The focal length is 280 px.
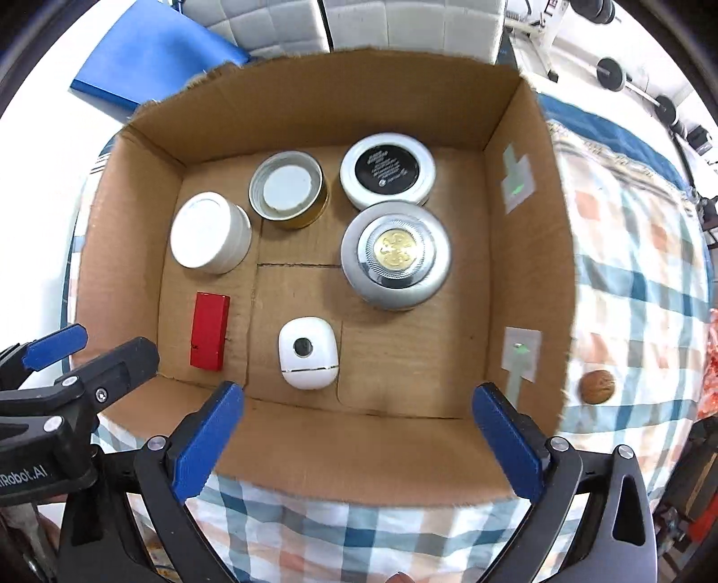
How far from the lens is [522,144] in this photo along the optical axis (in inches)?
5.40

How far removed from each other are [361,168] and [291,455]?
0.670ft

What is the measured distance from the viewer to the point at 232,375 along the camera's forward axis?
0.746ft

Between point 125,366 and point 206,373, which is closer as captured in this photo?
point 125,366

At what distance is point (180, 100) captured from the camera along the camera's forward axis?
5.70 inches

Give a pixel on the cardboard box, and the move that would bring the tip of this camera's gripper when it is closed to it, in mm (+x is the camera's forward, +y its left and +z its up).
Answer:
[359, 441], offset (37, -1, -53)

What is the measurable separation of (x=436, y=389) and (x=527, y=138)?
0.197 meters

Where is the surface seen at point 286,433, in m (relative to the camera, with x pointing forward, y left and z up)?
(0.168, 0.047, -0.087)

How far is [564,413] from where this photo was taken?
0.096 m

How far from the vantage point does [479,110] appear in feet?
0.521

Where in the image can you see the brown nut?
(595, 386)

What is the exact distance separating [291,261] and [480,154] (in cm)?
20.0

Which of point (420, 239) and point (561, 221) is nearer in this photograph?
point (561, 221)

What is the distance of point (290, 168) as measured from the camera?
0.207m

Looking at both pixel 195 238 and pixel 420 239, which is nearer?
pixel 420 239

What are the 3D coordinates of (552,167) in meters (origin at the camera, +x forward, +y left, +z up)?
(0.109, -0.108, 0.076)

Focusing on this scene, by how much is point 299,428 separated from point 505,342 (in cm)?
15.8

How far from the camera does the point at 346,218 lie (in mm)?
225

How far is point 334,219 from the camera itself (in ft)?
0.741
